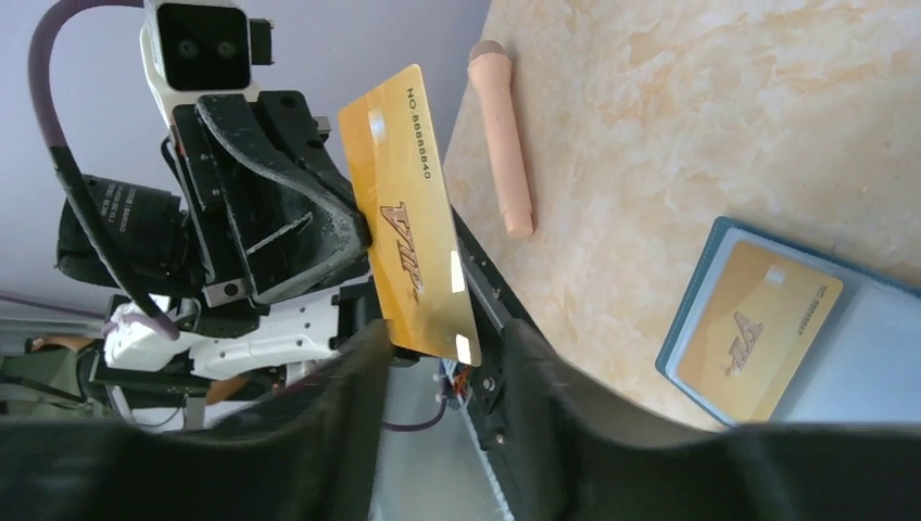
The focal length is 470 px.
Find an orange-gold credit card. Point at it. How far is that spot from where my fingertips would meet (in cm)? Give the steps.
Where the fingertips would meet: pixel (448, 328), depth ~ 14.9 cm
Orange-gold credit card: pixel (385, 122), depth ~ 14.6 cm
Forward = object depth - fingertip depth = 14.6 - 14.9 = -0.3 cm
Right of the fingertips ~ -2.0 cm
Down from the fingertips ~ -6.5 cm
Total distance = sqrt(forward**2 + right**2 + down**2) = sqrt((-0.3)**2 + (-2.0)**2 + (-6.5)**2) = 6.8 cm
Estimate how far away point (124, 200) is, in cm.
26.0
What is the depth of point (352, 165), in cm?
16.4
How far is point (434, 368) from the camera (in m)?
0.635
